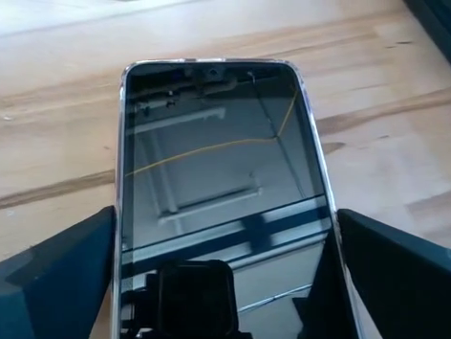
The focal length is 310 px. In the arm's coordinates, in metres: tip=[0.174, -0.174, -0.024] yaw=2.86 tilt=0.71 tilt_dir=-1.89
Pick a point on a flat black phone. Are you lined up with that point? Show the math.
Flat black phone: pixel (216, 163)
Going straight down, the gripper lands at: (230, 223)
Offset right in the picture ≈ -0.005 m
Offset up in the picture ≈ 0.024 m
Picture right, in the arm's axes = (cos(yaw), sin(yaw)) = (cos(2.86), sin(2.86)) = (-0.961, 0.278)
Picture up, in the arm's axes = (-sin(yaw), cos(yaw)) = (-0.278, -0.961)
Move = offset right * picture right + offset up * picture up = -0.005 * (-0.961, 0.278) + 0.024 * (-0.278, -0.961) = (-0.002, -0.024) m
New position = tip + move = (0.174, -0.174) + (-0.002, -0.024) = (0.172, -0.198) m
Length of the move = sqrt((-0.002)^2 + (-0.024)^2) = 0.024 m
Lined up (within 0.02 m)? 0.024 >= 0.02, so no
